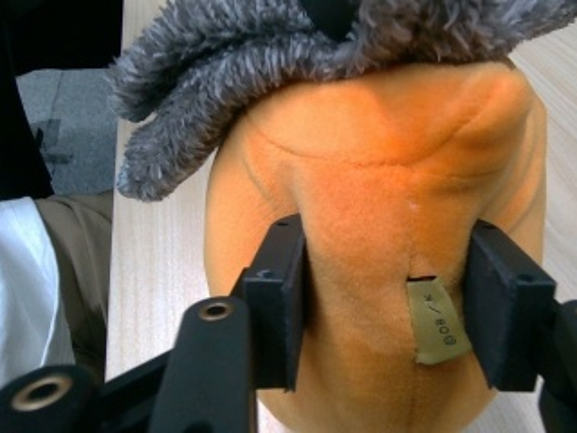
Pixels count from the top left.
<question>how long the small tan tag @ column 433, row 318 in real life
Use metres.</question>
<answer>0.017 metres</answer>
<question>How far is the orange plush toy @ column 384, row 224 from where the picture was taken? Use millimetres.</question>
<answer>76 millimetres</answer>
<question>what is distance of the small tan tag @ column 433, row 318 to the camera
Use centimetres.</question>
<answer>8.0 centimetres</answer>
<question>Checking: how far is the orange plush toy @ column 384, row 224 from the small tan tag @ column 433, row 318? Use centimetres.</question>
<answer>2.2 centimetres</answer>
